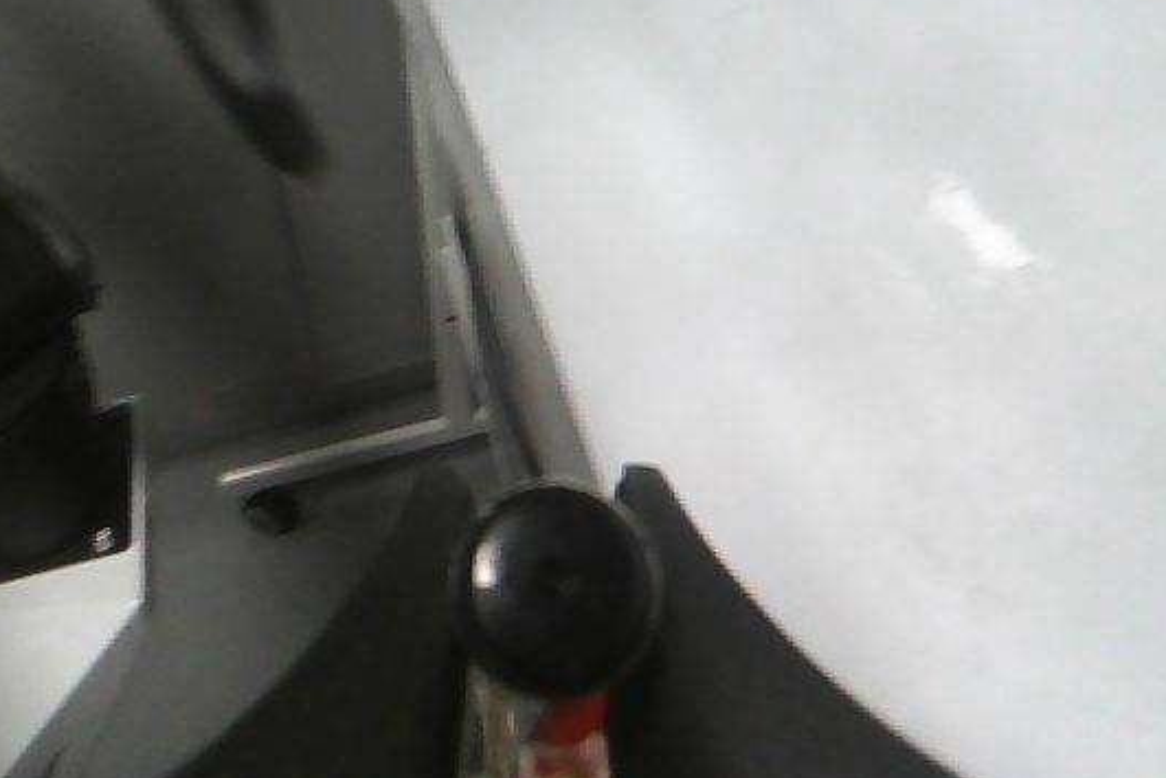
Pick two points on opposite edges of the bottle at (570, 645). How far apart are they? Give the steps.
True size: about 1.2 cm
Endpoints: (464, 645), (646, 645)
Size in the image = 646 - 464 = 182 px
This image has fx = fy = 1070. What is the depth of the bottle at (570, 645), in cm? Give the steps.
Depth = focal length * true size / size in the image = 1070 * 1.2 / 182 = 7.1 cm
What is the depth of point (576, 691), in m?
0.07
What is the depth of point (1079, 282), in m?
0.27
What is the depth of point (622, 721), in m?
0.09
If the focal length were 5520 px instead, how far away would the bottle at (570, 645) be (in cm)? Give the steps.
Depth = focal length * true size / size in the image = 5520 * 1.2 / 182 = 36.4 cm
